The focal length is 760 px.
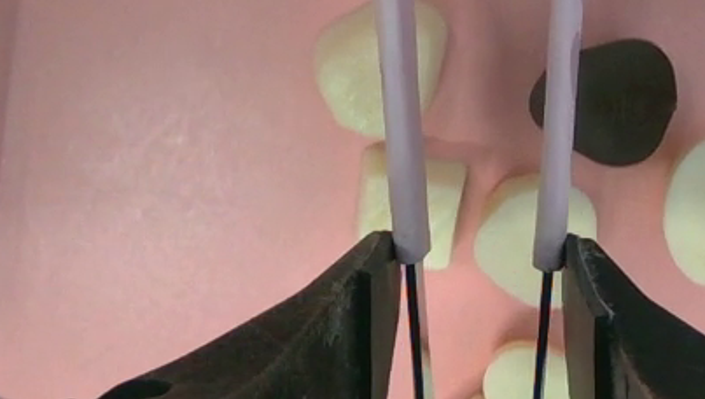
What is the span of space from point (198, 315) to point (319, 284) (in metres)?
0.106

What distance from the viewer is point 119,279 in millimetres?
214

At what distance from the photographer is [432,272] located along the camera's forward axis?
206 millimetres

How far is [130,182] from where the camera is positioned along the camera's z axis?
20.3 centimetres

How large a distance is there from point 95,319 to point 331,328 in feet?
0.446

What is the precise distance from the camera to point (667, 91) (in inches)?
6.44

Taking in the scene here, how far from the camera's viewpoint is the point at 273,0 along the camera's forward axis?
0.596ft

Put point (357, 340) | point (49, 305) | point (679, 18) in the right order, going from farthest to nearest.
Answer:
point (49, 305)
point (679, 18)
point (357, 340)

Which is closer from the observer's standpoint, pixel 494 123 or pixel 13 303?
pixel 494 123

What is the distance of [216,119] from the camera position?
194mm

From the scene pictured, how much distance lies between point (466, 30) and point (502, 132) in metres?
0.028

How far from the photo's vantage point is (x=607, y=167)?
0.188 metres

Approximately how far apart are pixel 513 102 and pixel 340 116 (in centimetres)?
4.4

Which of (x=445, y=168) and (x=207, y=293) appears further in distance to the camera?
(x=207, y=293)

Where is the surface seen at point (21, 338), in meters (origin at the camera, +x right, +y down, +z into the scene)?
(-0.085, 0.036, 0.223)

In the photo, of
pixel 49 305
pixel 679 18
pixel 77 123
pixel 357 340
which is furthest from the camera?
pixel 49 305

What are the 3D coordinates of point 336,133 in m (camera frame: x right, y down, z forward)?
(-0.003, -0.016, 0.194)

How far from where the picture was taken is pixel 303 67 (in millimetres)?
187

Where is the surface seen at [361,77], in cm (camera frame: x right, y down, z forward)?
(0.2, -2.7, 17.2)

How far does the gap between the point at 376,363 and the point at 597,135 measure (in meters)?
0.079

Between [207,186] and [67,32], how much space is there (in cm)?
4.7

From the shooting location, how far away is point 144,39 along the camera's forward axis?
0.188 metres

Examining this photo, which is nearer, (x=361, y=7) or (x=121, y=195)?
(x=361, y=7)
